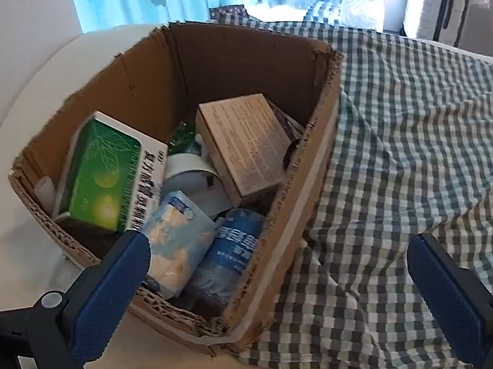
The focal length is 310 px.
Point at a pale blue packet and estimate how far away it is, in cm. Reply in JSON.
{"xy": [178, 244], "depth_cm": 22.8}
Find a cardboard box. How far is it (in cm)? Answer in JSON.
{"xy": [234, 61], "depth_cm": 36.3}
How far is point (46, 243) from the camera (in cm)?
30.4
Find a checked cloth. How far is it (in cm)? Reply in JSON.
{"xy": [468, 163], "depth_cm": 38.2}
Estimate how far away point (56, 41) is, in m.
0.58
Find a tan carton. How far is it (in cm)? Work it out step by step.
Location: (244, 143)
Edges: (207, 159), (282, 128)
Size in pixels = √((282 − 207)² + (159 − 128)²) = 81 px
Actual size ≈ 8.0 cm
Depth = focal length × actual size ÷ size in pixels = 310 × 8.0 ÷ 81 = 30.6 cm
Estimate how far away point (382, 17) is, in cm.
160.8
